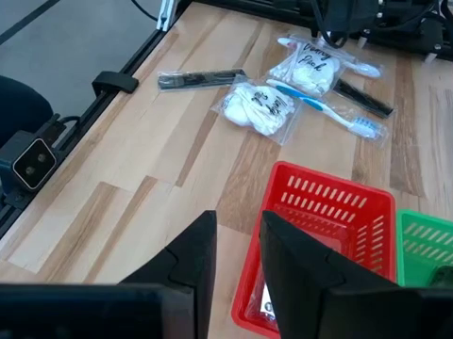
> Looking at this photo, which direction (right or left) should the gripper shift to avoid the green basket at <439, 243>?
left
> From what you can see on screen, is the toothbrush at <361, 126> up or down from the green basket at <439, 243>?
up
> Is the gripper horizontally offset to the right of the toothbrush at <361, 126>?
no
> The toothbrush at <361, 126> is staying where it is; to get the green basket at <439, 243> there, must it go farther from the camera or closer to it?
farther
